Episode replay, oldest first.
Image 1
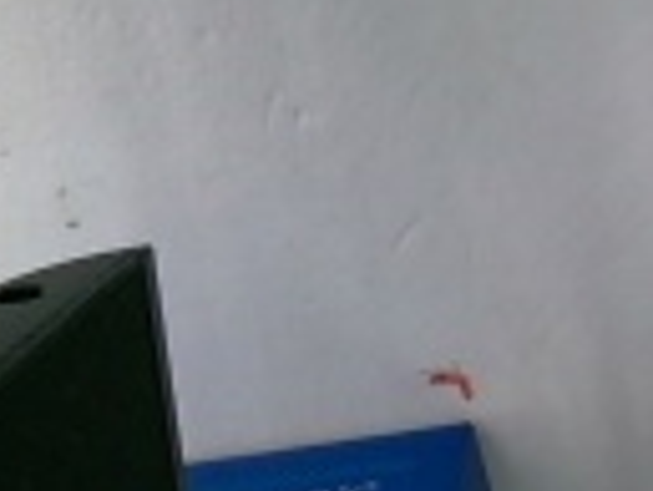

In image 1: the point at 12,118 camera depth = 26.4 cm
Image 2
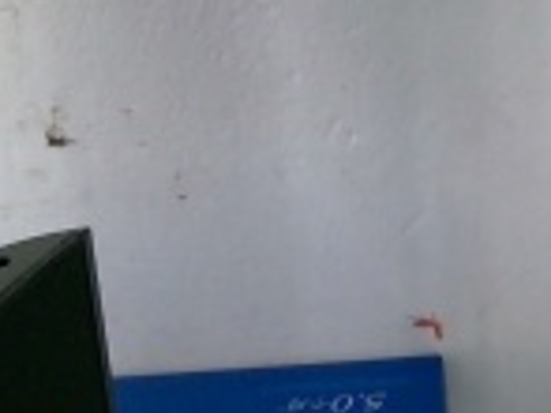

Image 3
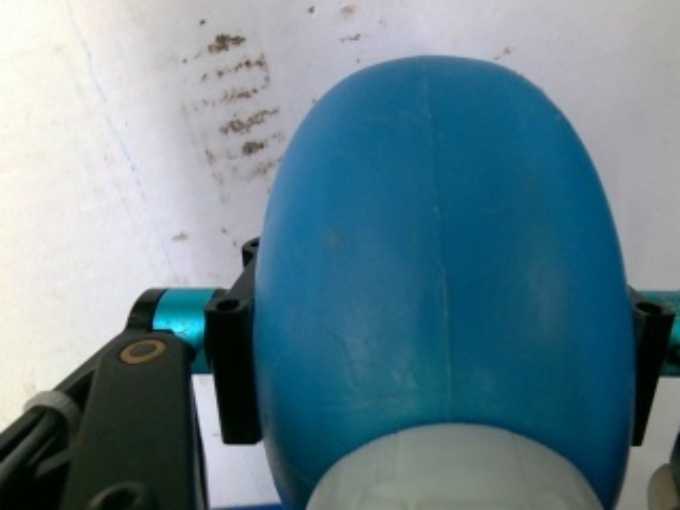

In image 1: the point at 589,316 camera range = 25.0 cm
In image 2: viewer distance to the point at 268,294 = 28.1 cm
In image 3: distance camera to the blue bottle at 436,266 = 6.8 cm
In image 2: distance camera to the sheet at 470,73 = 24.7 cm
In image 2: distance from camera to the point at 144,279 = 28.6 cm
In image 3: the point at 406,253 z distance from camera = 6.9 cm
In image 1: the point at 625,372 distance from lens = 25.2 cm
